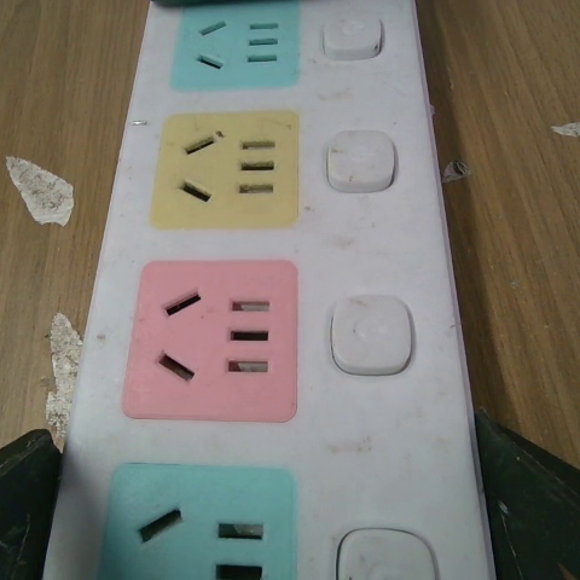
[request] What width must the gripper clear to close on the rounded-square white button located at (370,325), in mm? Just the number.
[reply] 15
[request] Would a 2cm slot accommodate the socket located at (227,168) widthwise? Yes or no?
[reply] No
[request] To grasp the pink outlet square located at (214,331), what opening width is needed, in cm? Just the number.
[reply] 3.3
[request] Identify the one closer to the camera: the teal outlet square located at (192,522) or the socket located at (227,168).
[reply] teal outlet square
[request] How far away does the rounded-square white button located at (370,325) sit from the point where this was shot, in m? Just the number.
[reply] 0.092
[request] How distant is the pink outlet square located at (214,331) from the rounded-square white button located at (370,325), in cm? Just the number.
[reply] 3.1
